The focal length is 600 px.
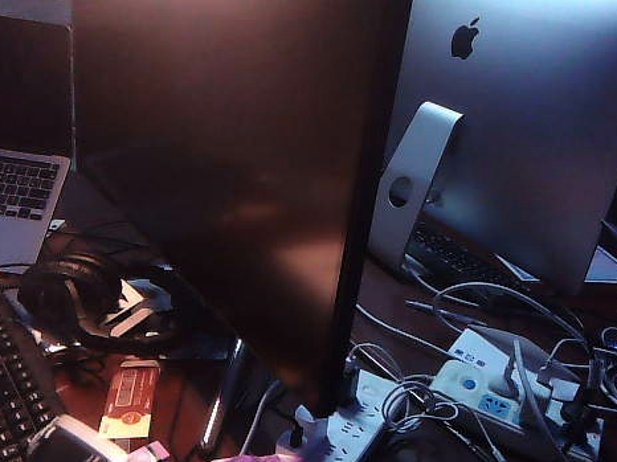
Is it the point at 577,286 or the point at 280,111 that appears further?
the point at 577,286

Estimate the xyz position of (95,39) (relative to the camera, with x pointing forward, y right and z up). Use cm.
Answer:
(84.0, -28.6, 25.8)

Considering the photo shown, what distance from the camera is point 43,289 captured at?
0.76m

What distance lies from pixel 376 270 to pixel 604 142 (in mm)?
433

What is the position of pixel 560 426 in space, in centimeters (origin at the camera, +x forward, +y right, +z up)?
(69.7, 29.9, -23.2)

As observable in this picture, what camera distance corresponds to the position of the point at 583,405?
28.14 inches

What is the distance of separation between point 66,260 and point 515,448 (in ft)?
1.98

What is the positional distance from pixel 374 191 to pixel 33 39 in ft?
2.47

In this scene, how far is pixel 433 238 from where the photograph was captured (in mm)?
1210

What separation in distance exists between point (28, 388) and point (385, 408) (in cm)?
40.1

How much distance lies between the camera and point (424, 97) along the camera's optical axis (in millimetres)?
1142

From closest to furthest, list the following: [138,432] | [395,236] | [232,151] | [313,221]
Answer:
[313,221], [232,151], [138,432], [395,236]

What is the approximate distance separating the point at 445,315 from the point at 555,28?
1.546 feet

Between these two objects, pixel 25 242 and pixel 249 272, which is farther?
pixel 25 242

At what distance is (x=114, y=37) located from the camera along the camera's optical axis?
2.565ft

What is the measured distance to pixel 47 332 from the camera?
2.489 feet

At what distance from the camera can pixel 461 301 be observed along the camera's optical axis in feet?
3.39

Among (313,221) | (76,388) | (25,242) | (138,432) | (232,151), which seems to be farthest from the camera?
(25,242)

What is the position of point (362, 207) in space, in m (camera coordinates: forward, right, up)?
(0.444, 0.040, 0.018)

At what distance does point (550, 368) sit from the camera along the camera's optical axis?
0.79 m

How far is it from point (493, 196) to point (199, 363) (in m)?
0.59

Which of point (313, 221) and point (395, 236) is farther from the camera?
point (395, 236)

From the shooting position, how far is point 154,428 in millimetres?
679
